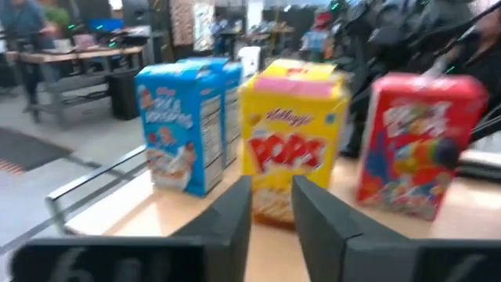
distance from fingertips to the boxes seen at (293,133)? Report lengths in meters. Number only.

0.089

